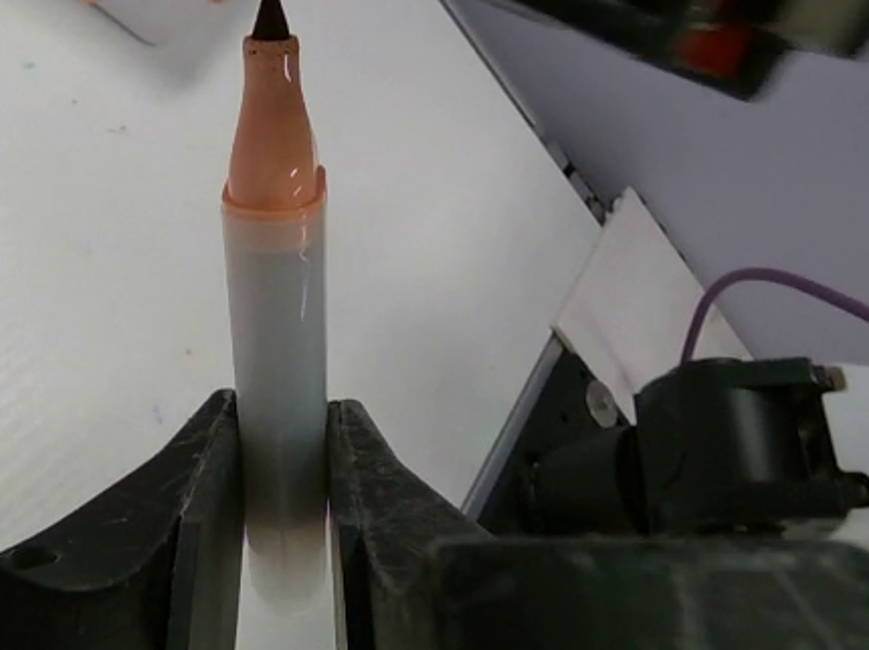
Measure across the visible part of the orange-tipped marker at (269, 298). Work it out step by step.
True size ≈ 1.4 cm
Edge pixels: (230, 299), (325, 298)
Size in the image = √((325 - 230)² + (299 - 298)²) = 95 px
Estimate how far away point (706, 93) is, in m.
0.553
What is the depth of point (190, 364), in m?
0.323
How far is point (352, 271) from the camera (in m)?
0.400
